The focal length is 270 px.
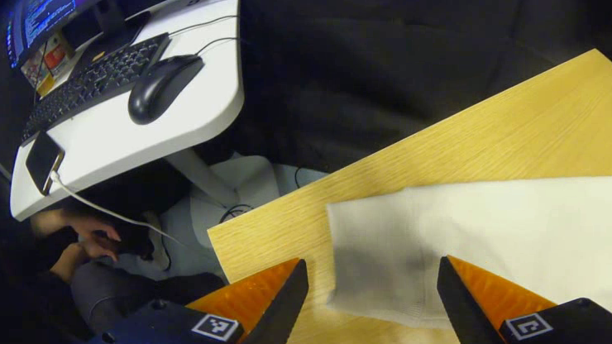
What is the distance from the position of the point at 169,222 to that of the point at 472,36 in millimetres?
1577

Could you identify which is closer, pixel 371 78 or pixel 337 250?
pixel 337 250

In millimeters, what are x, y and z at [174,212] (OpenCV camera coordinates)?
(-724, 248, 1302)

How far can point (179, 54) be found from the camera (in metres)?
0.304

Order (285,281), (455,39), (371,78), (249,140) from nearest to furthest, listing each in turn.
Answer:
(285,281)
(455,39)
(371,78)
(249,140)

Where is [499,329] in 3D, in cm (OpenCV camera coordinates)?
(6.1, 6.7, 5.9)

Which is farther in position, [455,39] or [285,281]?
[455,39]

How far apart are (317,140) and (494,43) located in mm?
774

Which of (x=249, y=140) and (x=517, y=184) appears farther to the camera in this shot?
(x=249, y=140)

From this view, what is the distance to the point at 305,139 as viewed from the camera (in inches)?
43.23

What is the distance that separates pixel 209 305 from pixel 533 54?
87.2cm

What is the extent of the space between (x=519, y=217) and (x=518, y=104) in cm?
14.9

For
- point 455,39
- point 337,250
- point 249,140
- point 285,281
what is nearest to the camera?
point 285,281

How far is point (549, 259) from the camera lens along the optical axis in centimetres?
13.1

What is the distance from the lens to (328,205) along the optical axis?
0.621 ft

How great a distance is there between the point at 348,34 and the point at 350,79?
0.184 m

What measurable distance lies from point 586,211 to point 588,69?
331 millimetres

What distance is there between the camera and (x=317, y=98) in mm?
888

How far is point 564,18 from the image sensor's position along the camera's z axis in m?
0.279

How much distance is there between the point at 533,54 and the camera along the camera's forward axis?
45.9 centimetres

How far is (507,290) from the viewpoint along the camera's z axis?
0.270 ft

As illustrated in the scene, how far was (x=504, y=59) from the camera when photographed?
52.1 centimetres

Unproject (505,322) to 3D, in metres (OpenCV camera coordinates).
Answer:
(0.062, 0.062, 0.057)
